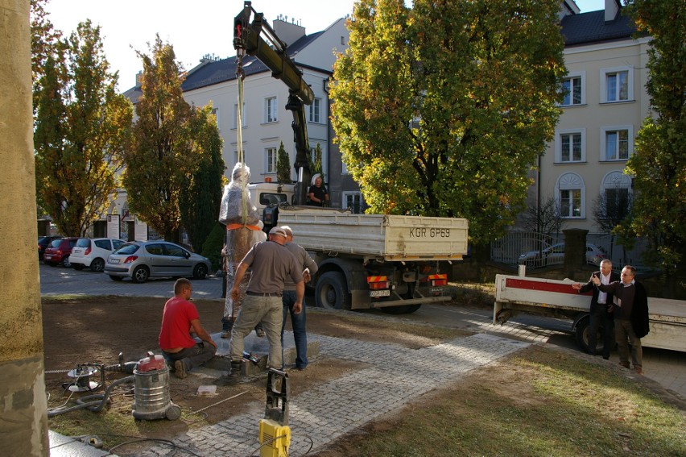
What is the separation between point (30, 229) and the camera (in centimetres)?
315

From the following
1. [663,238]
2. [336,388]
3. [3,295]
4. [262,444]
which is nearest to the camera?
[3,295]

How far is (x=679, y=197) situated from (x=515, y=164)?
4.04 meters

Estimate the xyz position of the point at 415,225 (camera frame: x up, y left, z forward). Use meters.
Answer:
(0.07, -1.49, 12.16)

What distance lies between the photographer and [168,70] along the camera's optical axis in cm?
2817

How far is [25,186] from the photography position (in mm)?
3119

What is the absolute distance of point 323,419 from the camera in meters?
5.41

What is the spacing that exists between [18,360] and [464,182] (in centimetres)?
1416

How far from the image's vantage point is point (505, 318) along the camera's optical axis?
463 inches

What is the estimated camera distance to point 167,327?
22.2 feet

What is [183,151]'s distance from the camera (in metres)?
27.6

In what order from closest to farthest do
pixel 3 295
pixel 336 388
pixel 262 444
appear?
pixel 3 295, pixel 262 444, pixel 336 388

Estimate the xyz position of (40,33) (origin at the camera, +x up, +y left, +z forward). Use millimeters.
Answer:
(8242, 12788, 24953)

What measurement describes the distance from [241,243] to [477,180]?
984 centimetres

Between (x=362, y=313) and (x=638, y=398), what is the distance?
6.72m

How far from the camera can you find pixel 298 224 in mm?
14031

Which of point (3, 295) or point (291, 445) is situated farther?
point (291, 445)

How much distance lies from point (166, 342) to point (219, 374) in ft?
2.38

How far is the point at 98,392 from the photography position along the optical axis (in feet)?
20.1

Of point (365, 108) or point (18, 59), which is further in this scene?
point (365, 108)

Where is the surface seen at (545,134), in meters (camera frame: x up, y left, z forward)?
(2.69, -5.79, 16.86)

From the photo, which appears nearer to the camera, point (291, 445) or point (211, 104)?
point (291, 445)

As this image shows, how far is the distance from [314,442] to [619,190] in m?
26.0
